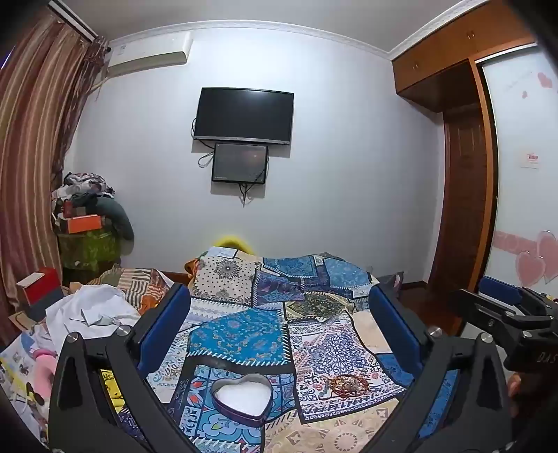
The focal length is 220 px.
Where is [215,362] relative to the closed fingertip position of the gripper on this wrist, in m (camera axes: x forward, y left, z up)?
(0.209, 0.126, -0.234)

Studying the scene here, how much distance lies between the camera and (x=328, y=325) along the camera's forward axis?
0.48 meters

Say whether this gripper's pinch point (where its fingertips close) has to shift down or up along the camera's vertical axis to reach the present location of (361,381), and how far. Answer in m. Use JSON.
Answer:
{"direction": "down", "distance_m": 0.236}

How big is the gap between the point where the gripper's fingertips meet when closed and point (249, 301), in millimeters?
648

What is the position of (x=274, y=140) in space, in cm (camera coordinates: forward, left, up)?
(151.6, 4.1, 62.6)

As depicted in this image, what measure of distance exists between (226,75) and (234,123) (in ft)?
1.62

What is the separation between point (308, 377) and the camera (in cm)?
29.7

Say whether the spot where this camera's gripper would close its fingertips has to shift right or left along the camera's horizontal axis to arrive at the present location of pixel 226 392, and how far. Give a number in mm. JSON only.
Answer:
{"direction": "left", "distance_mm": 87}

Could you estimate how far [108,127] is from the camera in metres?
1.32

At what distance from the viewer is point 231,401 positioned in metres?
0.24

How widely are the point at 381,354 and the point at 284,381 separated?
0.667 ft

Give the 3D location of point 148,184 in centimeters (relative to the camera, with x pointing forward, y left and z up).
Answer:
(148.5, 106.6, 33.0)

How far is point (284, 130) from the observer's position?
1512 millimetres

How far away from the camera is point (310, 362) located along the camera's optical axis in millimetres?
351

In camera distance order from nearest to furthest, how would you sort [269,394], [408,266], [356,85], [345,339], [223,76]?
1. [269,394]
2. [345,339]
3. [223,76]
4. [356,85]
5. [408,266]

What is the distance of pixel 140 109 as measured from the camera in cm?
136.0

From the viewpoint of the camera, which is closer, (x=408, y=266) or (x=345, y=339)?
(x=345, y=339)

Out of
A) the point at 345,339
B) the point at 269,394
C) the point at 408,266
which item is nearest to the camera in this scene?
the point at 269,394

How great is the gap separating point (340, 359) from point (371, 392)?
9.8 cm

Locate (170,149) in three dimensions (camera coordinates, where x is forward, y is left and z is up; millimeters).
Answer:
(1472, 866, 597)

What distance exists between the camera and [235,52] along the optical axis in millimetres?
1392

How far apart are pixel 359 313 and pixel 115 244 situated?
1793 millimetres

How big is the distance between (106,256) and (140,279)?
64.9 centimetres

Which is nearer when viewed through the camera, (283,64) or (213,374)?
(213,374)

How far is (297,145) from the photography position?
161.1 cm

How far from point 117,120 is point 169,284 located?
61.43 inches

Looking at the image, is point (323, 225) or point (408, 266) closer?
point (323, 225)
